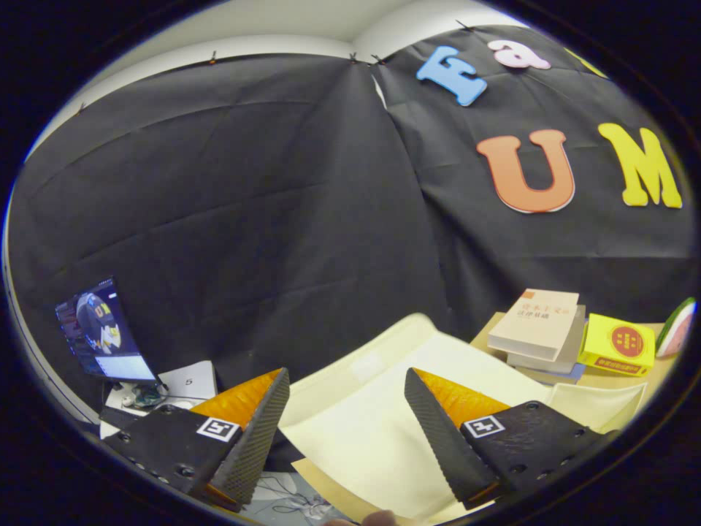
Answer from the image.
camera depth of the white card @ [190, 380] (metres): 0.559
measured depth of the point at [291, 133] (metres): 0.659
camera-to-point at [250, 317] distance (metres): 0.706
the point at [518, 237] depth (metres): 0.646
